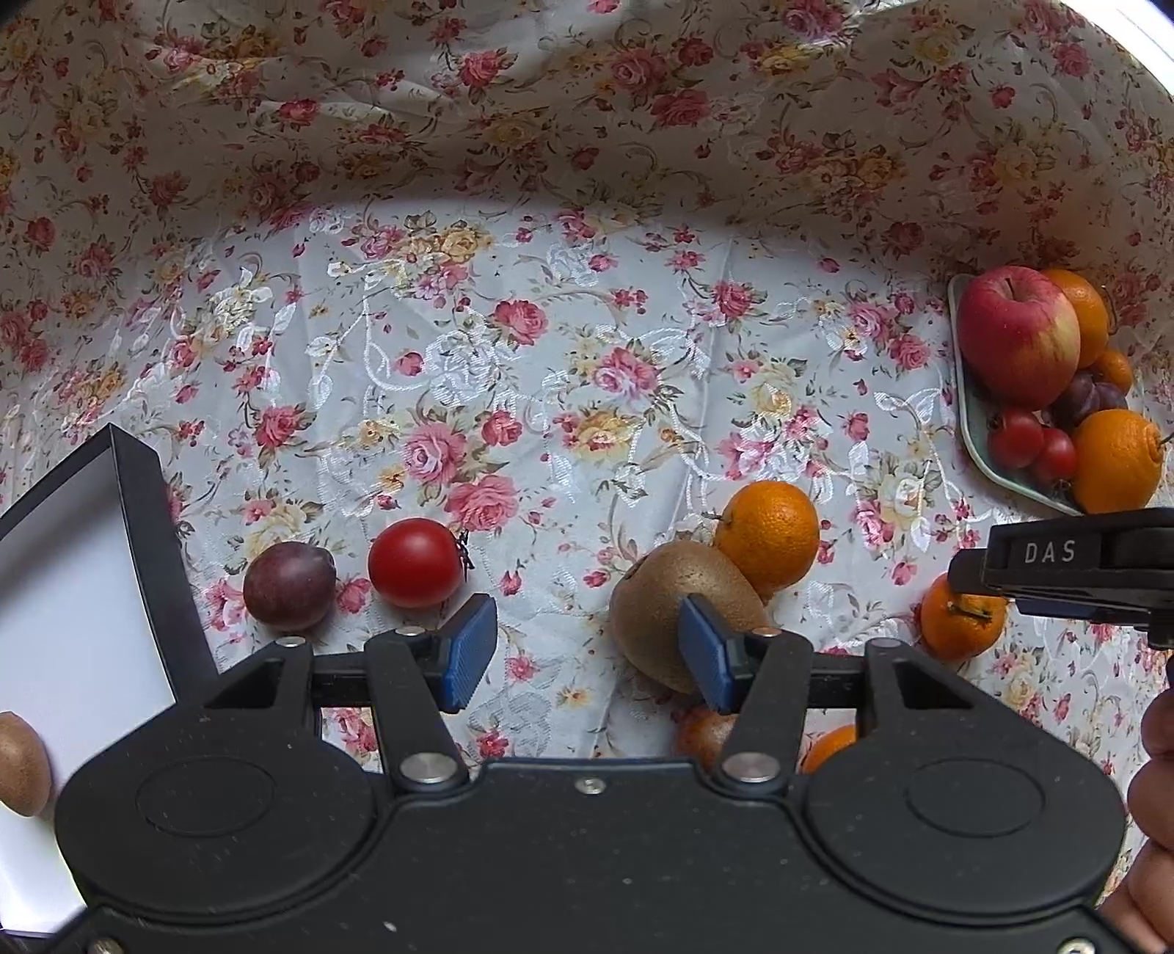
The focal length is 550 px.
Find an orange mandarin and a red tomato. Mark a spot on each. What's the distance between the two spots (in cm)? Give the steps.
Orange mandarin: pixel (769, 536), depth: about 18.4 cm
Red tomato: pixel (415, 562), depth: about 18.5 cm
Difference across the image: about 12.4 cm
Depth difference = 18.5 - 18.4 = 0.1 cm
Distance = sqrt(difference across the image^2 + depth difference^2) = sqrt(12.4^2 + 0.1^2) = 12.4 cm
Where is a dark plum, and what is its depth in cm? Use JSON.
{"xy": [288, 585], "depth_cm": 17.6}
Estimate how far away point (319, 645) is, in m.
0.20
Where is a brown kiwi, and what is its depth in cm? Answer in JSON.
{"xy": [661, 610], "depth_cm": 16.7}
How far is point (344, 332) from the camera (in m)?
0.24
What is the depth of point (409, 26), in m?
0.20
